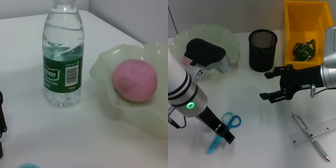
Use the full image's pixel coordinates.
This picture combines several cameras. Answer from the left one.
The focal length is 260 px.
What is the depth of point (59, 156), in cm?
31.5
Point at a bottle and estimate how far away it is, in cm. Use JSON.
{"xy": [63, 69], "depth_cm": 36.1}
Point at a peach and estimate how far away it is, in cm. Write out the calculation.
Location: (135, 79)
Opposite edges: (134, 59), (134, 102)
Size in pixels = 102 - 59 = 43 px
True size: about 6.5 cm
Distance from the camera = focal length * true size / size in pixels = 260 * 6.5 / 43 = 39.3 cm
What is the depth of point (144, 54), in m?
0.462
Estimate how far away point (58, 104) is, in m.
0.396
